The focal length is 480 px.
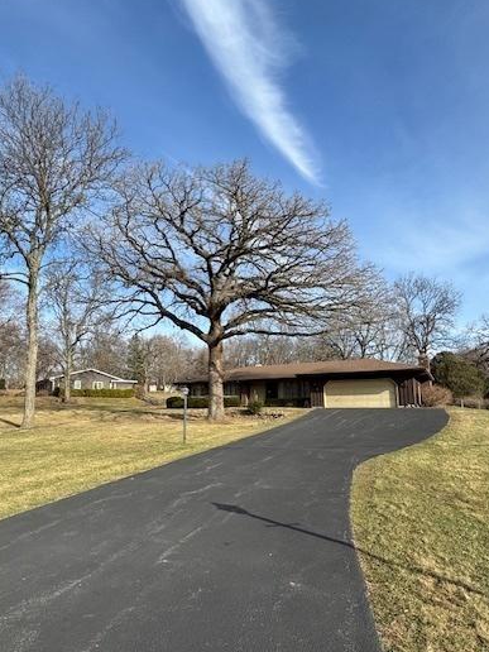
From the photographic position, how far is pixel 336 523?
229 inches

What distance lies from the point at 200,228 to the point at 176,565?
1955 cm

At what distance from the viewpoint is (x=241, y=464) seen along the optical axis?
10.3 metres

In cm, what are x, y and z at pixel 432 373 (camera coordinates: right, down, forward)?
(1694, 430, 4385)

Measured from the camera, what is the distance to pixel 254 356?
78.9 meters

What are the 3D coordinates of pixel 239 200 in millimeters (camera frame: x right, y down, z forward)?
(-234, -5545, 21712)

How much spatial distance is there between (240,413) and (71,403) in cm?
1754

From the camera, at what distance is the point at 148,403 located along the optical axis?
46194 mm

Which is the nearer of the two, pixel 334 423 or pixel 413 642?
pixel 413 642

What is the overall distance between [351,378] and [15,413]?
2225 centimetres

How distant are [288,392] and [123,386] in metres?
46.4

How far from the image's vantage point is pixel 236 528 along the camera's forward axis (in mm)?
5637

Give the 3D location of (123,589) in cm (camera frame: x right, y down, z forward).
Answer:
(-102, 221, 394)

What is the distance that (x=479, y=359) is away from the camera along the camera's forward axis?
51.2m

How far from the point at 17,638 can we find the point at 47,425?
65.8ft

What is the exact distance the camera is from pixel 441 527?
5.75m

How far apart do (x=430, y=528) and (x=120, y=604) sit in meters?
3.77

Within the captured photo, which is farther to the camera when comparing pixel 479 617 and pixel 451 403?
pixel 451 403

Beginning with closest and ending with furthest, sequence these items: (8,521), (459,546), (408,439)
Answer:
(459,546), (8,521), (408,439)

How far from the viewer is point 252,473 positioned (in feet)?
30.4

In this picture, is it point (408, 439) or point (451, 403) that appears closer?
point (408, 439)

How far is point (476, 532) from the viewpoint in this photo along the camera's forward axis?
5559mm

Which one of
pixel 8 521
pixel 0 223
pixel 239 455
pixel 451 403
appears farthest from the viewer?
pixel 451 403
